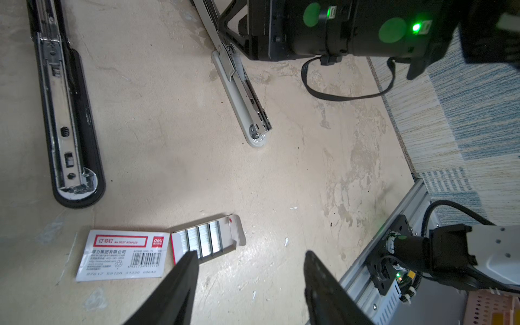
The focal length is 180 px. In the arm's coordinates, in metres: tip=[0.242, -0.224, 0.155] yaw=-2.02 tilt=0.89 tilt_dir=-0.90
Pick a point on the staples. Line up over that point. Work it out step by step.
Staples: at (202, 239)
Where the gripper would land: (190, 239)
Gap right in the image: about 0.014 m
Gap up in the image: about -0.001 m
Image right, in the arm's axes = (cos(yaw), sin(yaw)) = (cos(-2.02), sin(-2.02)) = (-0.434, -0.901)
Image up, in the arm's axes = (-sin(yaw), cos(yaw)) = (0.901, -0.434)
Move = gap right * image right + gap up * image up = 0.014 * (-0.434, -0.901) + (-0.001) * (0.901, -0.434) = (-0.007, -0.012) m
Target = tip + move = (0.242, -0.224) + (-0.007, -0.012) = (0.235, -0.236) m
Distance to move = sqrt((-0.007)^2 + (-0.012)^2) = 0.014 m
Lined up before moving (within 0.02 m)? 0.014 < 0.02, so yes
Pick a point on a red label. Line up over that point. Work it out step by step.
Red label: at (124, 253)
Where the gripper would land: (190, 239)
Gap right in the image: about -0.062 m
Gap up in the image: about -0.009 m
Image right, in the arm's axes = (cos(yaw), sin(yaw)) = (cos(-2.02), sin(-2.02)) = (-0.434, -0.901)
Image up, in the arm's axes = (-sin(yaw), cos(yaw)) = (0.901, -0.434)
Move = gap right * image right + gap up * image up = -0.062 * (-0.434, -0.901) + (-0.009) * (0.901, -0.434) = (0.019, 0.060) m
Target = tip + move = (0.242, -0.224) + (0.019, 0.060) = (0.261, -0.164) m
Distance to move = sqrt(0.019^2 + 0.060^2) = 0.063 m
Lined up before moving (within 0.02 m)? 0.063 >= 0.02, so no
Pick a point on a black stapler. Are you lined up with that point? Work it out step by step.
Black stapler: at (65, 113)
Where the gripper would land: (190, 239)
Gap right in the image: about -0.123 m
Gap up in the image: about 0.103 m
Image right, in the arm's axes = (cos(yaw), sin(yaw)) = (cos(-2.02), sin(-2.02)) = (-0.434, -0.901)
Image up, in the arm's axes = (-sin(yaw), cos(yaw)) = (0.901, -0.434)
Move = gap right * image right + gap up * image up = -0.123 * (-0.434, -0.901) + 0.103 * (0.901, -0.434) = (0.146, 0.066) m
Target = tip + move = (0.242, -0.224) + (0.146, 0.066) = (0.388, -0.158) m
Distance to move = sqrt(0.146^2 + 0.066^2) = 0.160 m
Lined up (within 0.02 m)? 0.160 >= 0.02, so no
